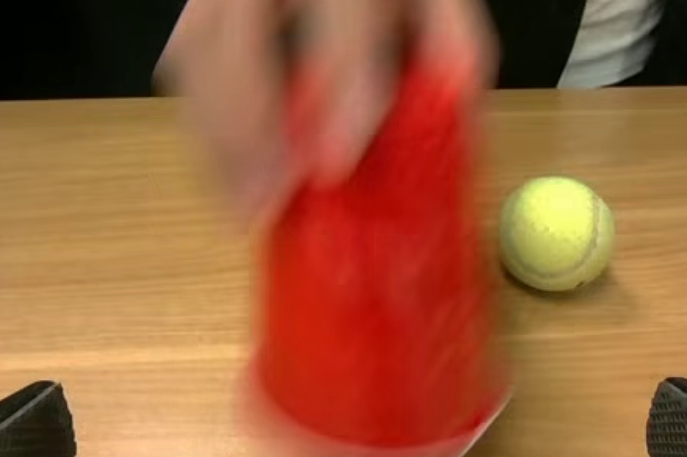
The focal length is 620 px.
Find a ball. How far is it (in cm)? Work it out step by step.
Location: (556, 233)
Endpoints: (556, 176), (556, 293)
Span in the image = 293 - 176 = 117 px
True span ~ 6.4 cm
Distance from the camera = focal length * true span / span in the image = 620 * 6.4 / 117 = 33.9 cm
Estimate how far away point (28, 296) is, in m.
0.34
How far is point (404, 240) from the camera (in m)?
0.18
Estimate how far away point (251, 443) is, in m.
0.26
